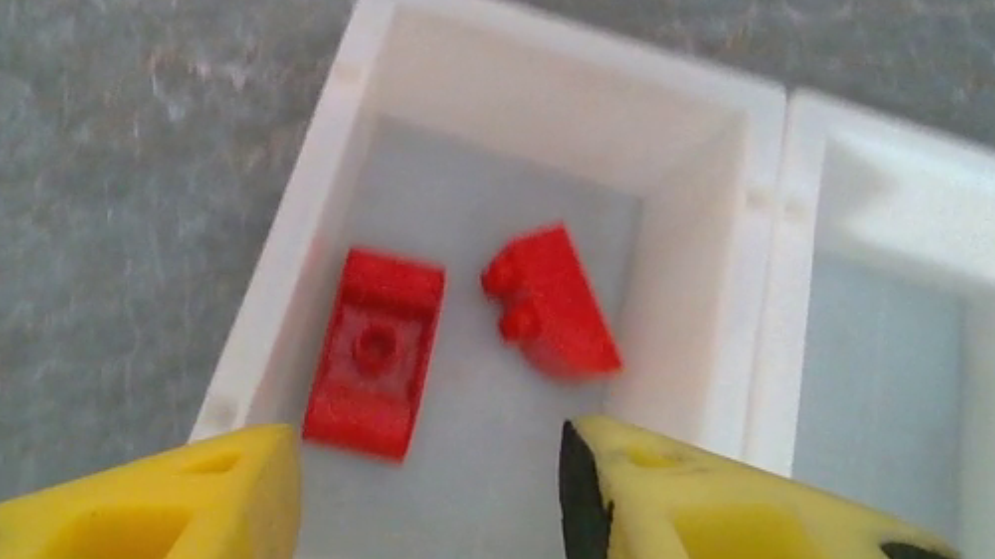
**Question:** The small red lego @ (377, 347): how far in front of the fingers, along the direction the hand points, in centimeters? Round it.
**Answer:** 12 cm

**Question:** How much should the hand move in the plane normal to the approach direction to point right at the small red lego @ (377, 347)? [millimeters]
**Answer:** Left: 13 mm / down: 78 mm

